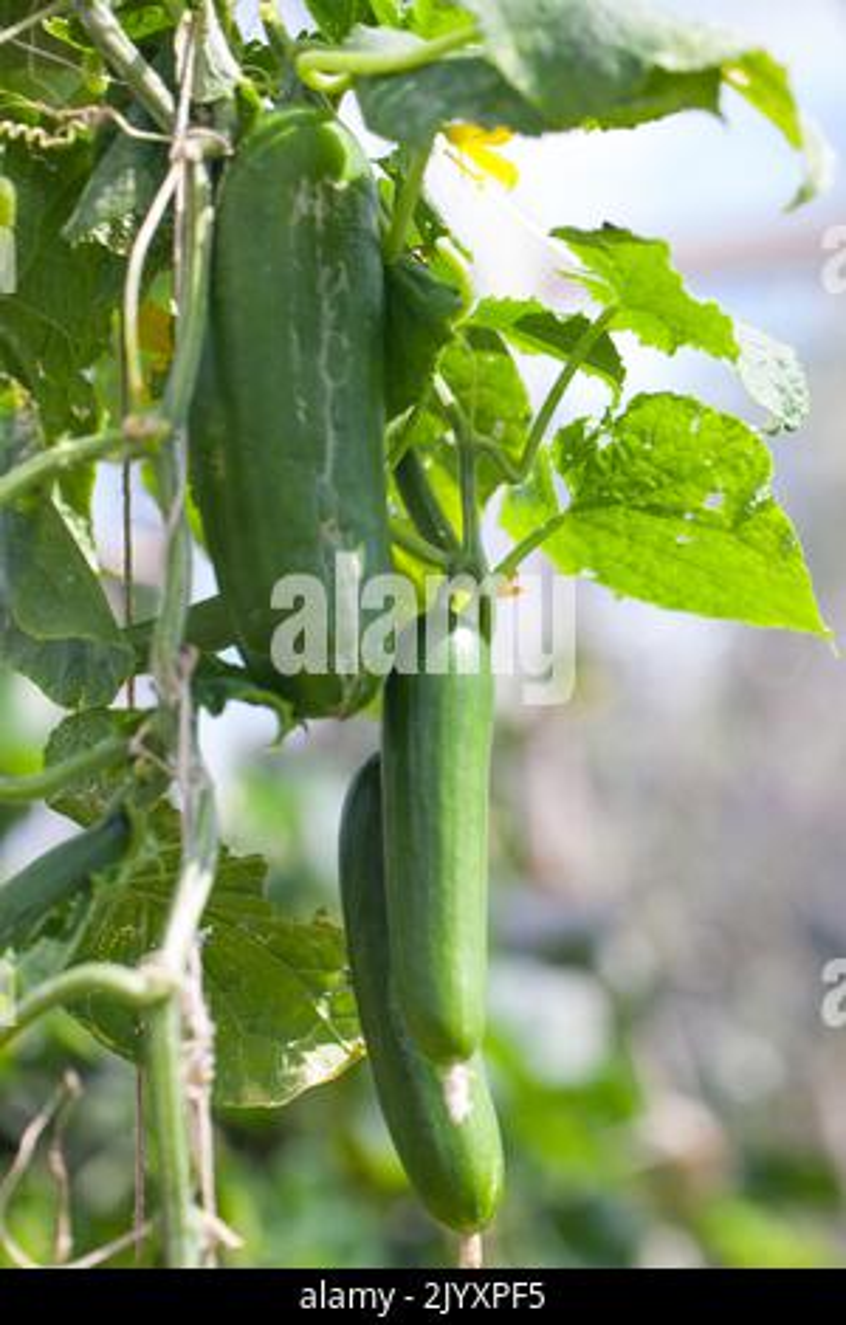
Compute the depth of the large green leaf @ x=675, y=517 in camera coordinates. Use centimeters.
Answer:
112.1 cm
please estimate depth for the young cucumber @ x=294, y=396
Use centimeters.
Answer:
97.5 cm
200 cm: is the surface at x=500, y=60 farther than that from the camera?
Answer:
no
